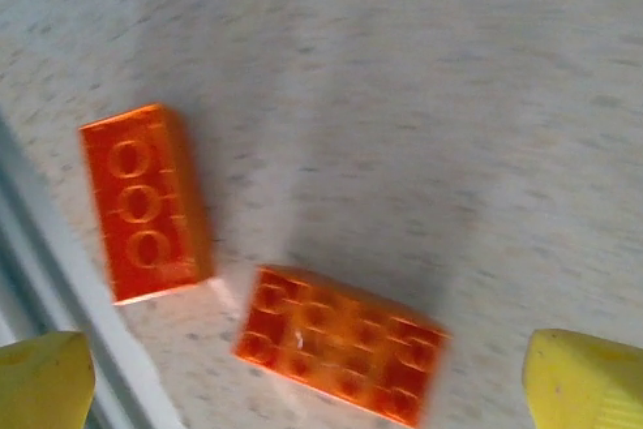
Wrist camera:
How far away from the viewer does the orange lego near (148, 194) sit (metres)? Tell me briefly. The orange lego near (148, 194) appears at a camera distance of 0.175 metres.
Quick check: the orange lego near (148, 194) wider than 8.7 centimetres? No
